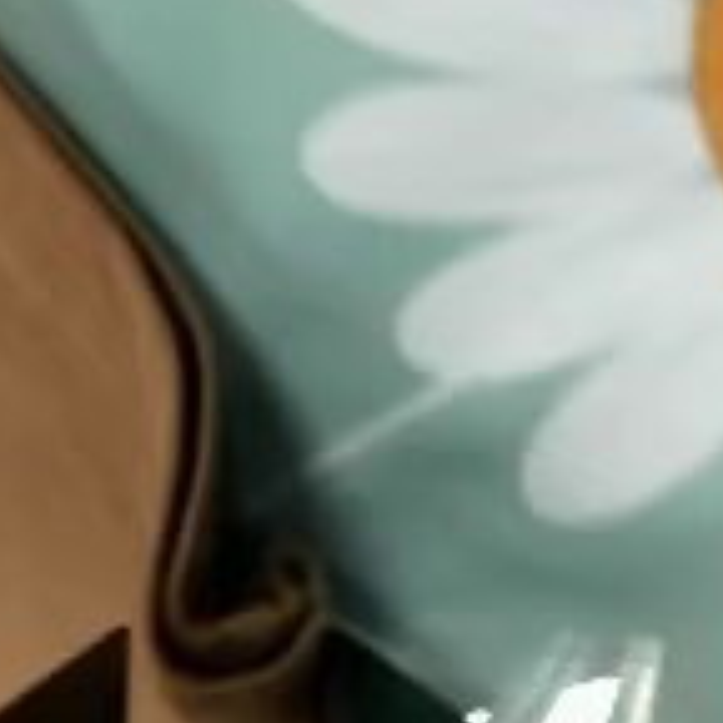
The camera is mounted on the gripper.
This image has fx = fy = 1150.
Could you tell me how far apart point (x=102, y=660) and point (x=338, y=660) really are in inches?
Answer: roughly 1.5in
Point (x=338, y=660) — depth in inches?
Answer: roughly 7.1in
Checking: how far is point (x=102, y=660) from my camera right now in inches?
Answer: roughly 6.7in
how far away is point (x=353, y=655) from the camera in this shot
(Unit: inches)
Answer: roughly 7.0in
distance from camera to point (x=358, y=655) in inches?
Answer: roughly 7.0in
